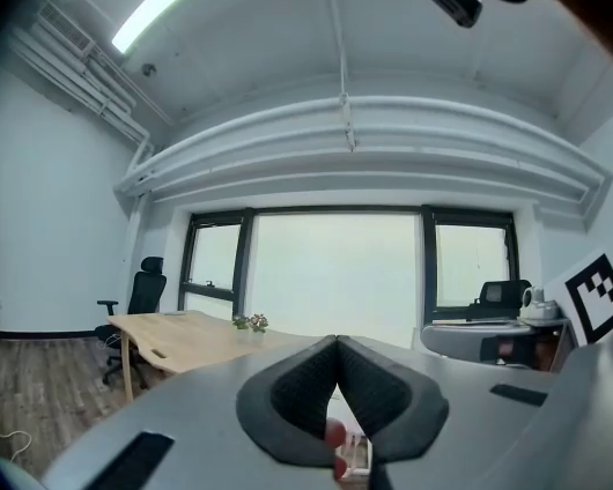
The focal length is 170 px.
[INFO] the spot at (231, 306) camera range (meters): 1.66
[INFO] range to the spot at (463, 351) (meters): 0.10
[INFO] the spot at (176, 294) ↔ the spot at (280, 95) distance (meters): 2.49
[INFO] excess range of the spot at (176, 294) relative to the spot at (270, 192) (meters): 0.42
[INFO] the spot at (379, 236) depth value (meters): 1.38
